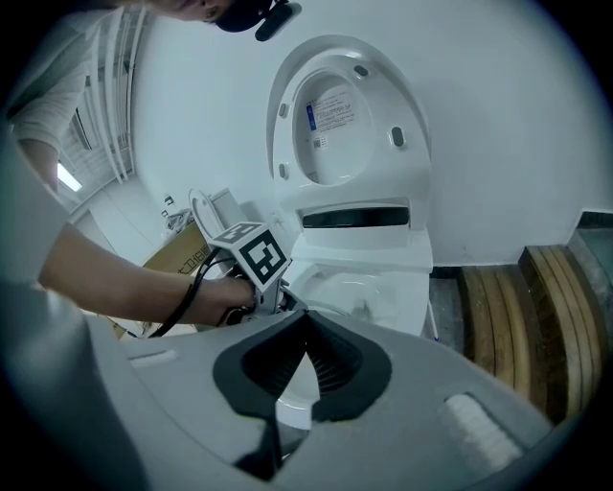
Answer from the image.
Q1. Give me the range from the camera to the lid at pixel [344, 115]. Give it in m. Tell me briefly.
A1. Its depth is about 0.295 meters.

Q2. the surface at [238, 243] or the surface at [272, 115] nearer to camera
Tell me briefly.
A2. That would be the surface at [238, 243].

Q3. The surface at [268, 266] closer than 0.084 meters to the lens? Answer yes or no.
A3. No

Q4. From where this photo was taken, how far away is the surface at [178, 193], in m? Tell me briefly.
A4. 1.267 meters or so.

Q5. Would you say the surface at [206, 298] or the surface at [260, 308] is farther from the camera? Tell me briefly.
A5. The surface at [260, 308] is further away.

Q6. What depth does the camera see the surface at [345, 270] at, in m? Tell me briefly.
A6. Maybe 0.480 meters.

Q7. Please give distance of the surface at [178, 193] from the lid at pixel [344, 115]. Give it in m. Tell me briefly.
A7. My estimate is 1.821 meters.

